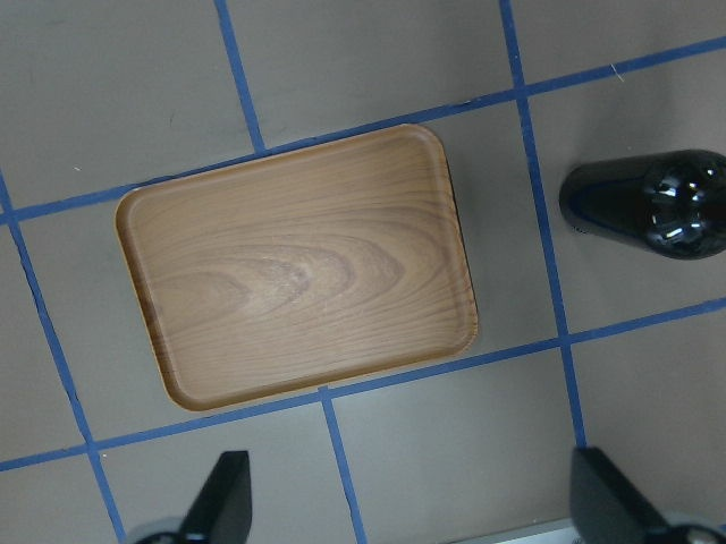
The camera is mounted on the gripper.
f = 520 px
Which is closest to the gripper fingers — the bottle or the tray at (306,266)? Use a full sentence. From the fingertips, the nearer of the bottle and the tray is the bottle.
